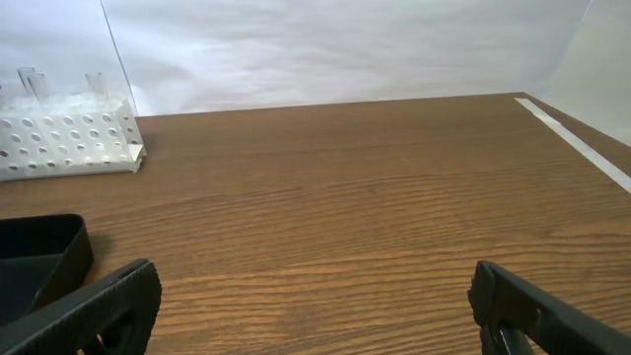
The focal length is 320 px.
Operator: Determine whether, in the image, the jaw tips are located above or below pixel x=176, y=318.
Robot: above
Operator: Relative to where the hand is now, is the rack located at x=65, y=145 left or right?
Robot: left
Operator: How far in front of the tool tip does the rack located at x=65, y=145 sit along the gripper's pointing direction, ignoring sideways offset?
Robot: 263 mm
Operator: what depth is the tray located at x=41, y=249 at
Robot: 304 mm
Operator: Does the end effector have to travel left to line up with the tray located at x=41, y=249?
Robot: yes
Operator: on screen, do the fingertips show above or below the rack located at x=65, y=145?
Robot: below
